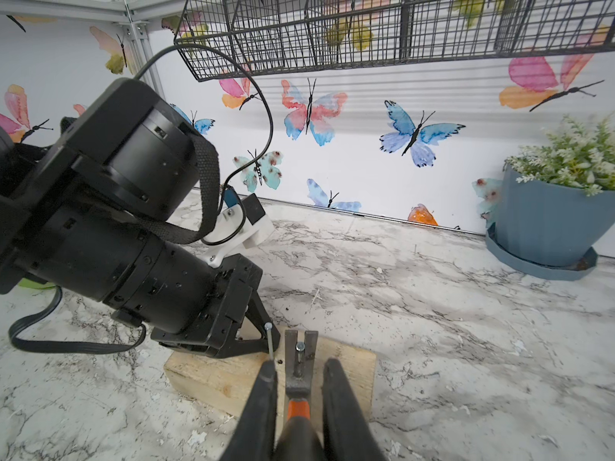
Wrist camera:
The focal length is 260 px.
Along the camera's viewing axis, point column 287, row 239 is 49.7 centimetres out.
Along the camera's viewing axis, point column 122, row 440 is 23.4 centimetres out.
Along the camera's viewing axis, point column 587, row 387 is 26.9 centimetres out.
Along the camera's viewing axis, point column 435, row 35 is 40.5 centimetres out.
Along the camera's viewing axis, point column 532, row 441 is 23.2 centimetres out.
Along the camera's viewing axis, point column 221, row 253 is 23.7 centimetres out.
